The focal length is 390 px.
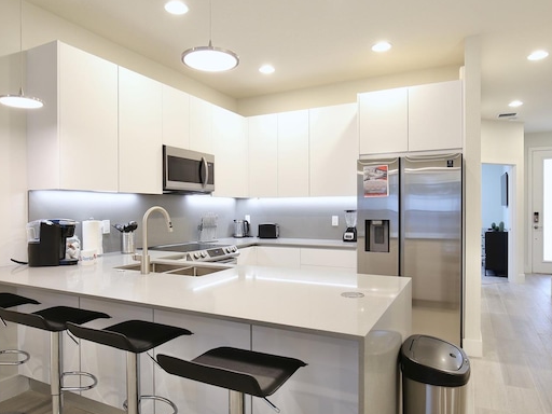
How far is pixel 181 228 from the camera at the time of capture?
4217mm

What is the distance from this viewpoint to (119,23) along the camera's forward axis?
314 cm

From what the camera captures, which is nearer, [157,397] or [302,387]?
[302,387]

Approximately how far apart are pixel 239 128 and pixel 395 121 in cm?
179

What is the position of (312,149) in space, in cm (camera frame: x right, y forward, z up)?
(41, 445, 66)

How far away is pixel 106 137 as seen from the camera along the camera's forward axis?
291cm

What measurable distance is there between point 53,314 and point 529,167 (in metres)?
8.56

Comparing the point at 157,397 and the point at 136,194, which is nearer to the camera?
the point at 157,397

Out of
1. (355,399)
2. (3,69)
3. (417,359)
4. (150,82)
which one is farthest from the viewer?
(150,82)

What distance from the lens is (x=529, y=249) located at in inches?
309

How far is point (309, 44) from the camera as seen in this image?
142 inches

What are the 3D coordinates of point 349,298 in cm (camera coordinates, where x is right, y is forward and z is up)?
(32, 172, -40)

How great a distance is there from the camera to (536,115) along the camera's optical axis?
6.45 m

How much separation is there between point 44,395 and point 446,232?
333 centimetres

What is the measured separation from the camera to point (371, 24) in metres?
3.21

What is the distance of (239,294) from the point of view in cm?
175

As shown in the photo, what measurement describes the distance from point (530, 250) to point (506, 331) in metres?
4.51

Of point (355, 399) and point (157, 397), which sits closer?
point (355, 399)

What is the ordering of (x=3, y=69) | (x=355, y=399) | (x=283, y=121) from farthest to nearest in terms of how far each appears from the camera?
(x=283, y=121), (x=3, y=69), (x=355, y=399)

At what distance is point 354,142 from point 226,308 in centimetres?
313

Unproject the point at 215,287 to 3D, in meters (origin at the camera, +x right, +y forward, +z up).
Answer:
(-0.30, 1.91, -0.39)

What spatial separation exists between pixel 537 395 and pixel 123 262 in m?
3.11

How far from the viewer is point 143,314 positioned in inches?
80.0
